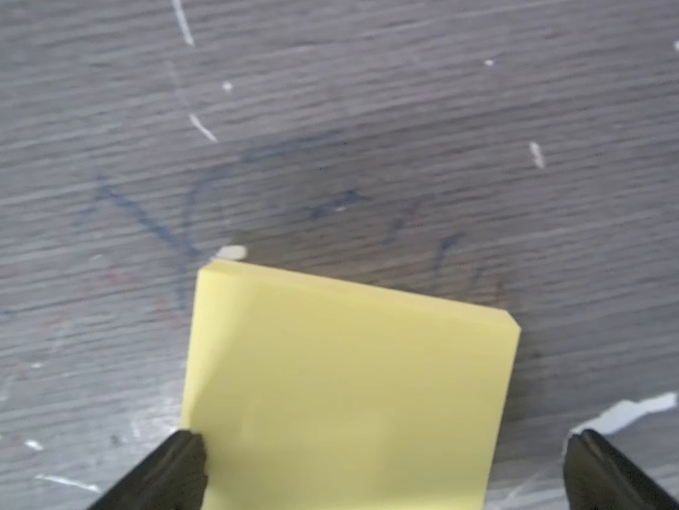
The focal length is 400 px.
### Along the viewing direction, how far away is the spot at [526, 230] (m)? Digits only.
0.094

### Is the spot at [264, 189] less than 0.05 metres out from the lens? True or false?
False.

### At what distance from the camera does the spot at [278, 449] appear (m)? Digits only.
0.096

